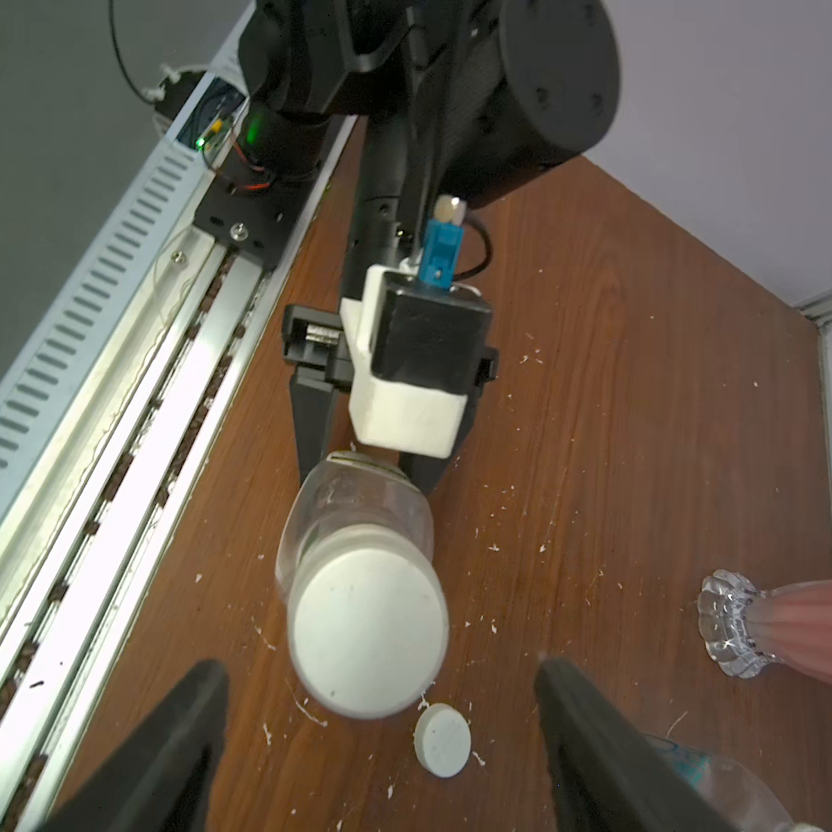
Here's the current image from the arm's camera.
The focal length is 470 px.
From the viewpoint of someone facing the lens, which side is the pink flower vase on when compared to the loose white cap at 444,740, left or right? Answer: left
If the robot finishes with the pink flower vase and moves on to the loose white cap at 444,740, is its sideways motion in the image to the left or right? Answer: left
